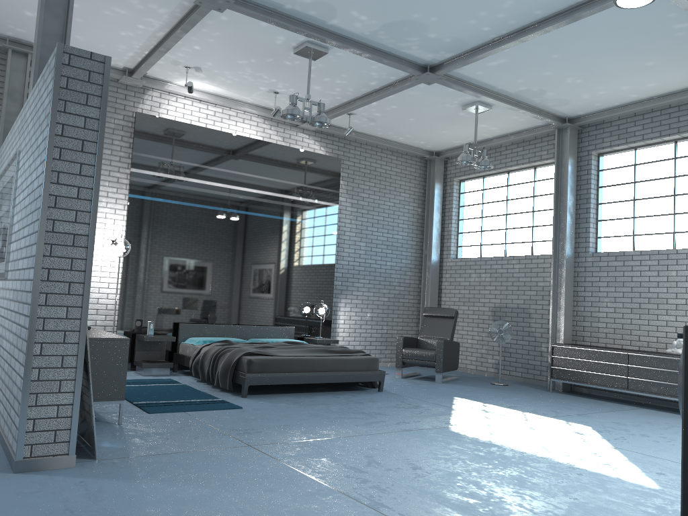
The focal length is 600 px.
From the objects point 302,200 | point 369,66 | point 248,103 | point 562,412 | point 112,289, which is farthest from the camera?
point 302,200

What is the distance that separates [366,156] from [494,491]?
769 centimetres

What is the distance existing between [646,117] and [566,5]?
127 inches

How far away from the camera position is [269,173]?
923 cm

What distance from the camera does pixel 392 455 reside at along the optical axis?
425cm

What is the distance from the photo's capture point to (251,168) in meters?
9.06

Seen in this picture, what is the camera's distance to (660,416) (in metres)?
6.72

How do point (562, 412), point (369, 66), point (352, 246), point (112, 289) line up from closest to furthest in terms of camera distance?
point (562, 412) < point (369, 66) < point (112, 289) < point (352, 246)

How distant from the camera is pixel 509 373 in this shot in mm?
9596

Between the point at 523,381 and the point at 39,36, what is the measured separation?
25.9ft

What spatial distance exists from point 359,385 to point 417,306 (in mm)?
3490

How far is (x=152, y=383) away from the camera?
22.5 ft

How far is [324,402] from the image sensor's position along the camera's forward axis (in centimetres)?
634

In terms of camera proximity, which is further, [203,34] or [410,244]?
[410,244]

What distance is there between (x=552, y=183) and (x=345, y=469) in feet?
23.2

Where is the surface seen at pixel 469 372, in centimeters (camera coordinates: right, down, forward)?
(217, 198, 1028)

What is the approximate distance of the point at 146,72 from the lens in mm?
7664

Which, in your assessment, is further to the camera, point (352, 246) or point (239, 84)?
point (352, 246)

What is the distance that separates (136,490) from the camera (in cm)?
317

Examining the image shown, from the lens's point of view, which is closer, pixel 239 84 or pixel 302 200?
pixel 239 84

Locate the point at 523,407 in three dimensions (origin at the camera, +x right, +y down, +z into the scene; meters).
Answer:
(2.06, 1.71, 6.82)

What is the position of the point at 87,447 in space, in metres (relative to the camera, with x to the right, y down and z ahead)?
(-1.67, 1.23, 3.89)

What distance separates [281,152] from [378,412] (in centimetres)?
488
